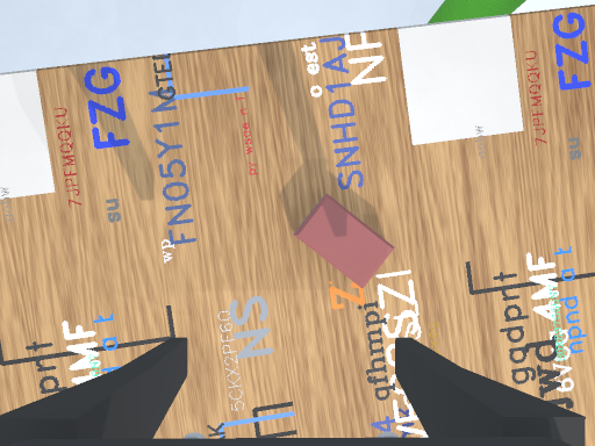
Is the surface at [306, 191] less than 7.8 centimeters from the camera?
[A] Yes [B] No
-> B
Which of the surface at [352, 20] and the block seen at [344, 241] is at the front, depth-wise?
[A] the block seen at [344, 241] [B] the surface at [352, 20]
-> A
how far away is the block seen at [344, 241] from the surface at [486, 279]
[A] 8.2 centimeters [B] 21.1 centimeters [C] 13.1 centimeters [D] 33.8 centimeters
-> A
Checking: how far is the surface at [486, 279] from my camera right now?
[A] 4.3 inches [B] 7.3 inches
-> B
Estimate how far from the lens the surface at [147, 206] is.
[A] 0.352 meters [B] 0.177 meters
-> B
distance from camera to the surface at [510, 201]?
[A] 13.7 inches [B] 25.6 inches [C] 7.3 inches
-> C
